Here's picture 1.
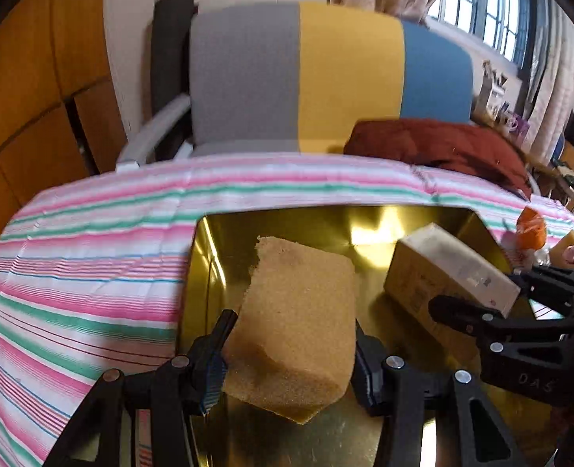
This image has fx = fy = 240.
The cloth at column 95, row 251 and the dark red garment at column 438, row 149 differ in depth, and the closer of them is the cloth.
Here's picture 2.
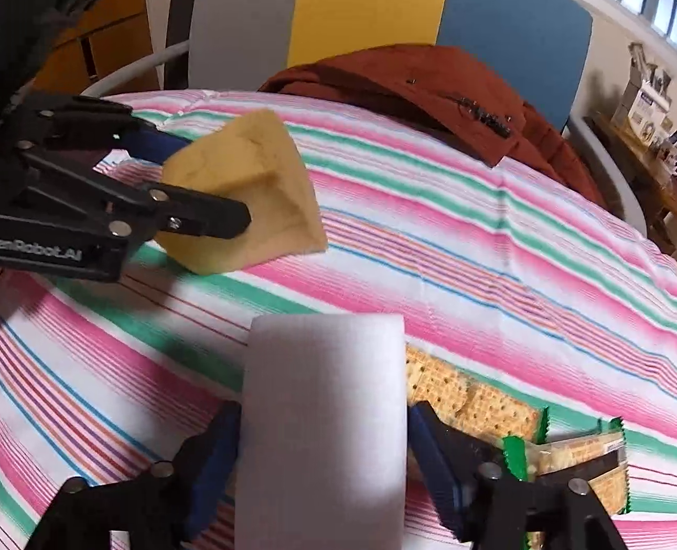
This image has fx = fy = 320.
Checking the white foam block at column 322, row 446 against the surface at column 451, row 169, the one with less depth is the white foam block at column 322, row 446.
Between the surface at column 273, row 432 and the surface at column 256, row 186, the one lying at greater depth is the surface at column 256, row 186.
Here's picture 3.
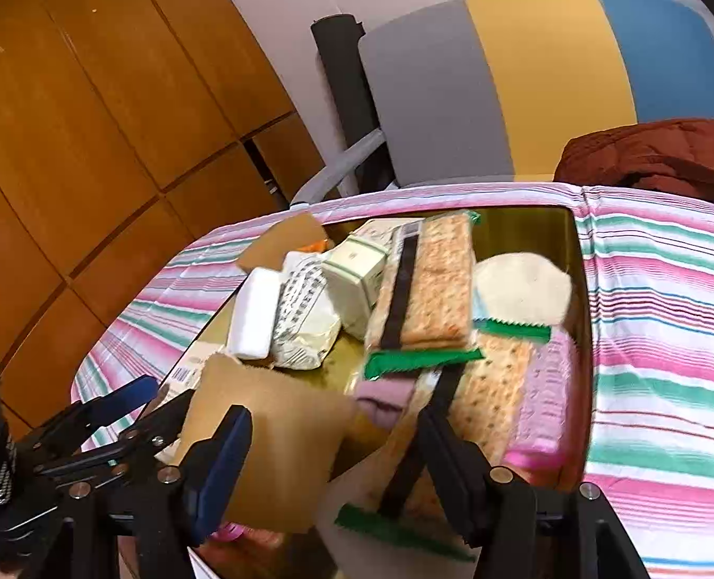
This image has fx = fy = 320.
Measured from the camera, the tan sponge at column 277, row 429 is 12 cm away.
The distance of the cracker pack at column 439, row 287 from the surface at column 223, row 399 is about 11 cm.
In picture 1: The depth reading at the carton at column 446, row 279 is 13 cm.
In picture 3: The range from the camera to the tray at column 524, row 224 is 21 cm.
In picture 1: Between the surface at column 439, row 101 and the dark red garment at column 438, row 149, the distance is 56 cm.
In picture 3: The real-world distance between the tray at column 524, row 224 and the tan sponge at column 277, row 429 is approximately 21 cm.
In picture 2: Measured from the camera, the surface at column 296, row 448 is 9 cm away.
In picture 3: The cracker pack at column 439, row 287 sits 15 cm from the camera.
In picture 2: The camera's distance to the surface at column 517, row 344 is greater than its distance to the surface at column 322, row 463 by 8 cm.
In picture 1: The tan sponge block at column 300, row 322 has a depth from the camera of 8 cm.
